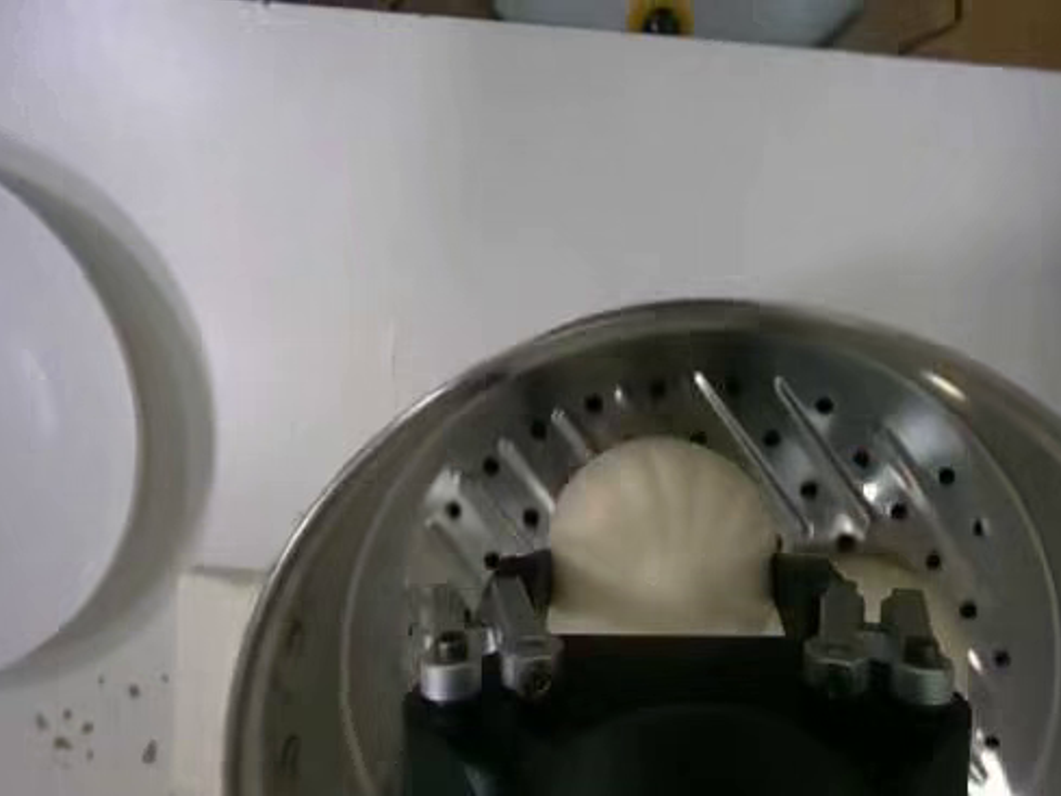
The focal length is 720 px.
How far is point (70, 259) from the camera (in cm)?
38.9
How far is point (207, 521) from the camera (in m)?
0.43
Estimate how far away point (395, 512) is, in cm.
27.4
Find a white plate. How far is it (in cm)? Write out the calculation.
Pixel: (29, 395)
Edges: (32, 215), (32, 649)
Apparent span = 649 - 215 = 434 px
Actual span ≈ 25.4 cm
Depth = focal length * actual span / apparent span = 720 * 25.4 / 434 = 42.1 cm
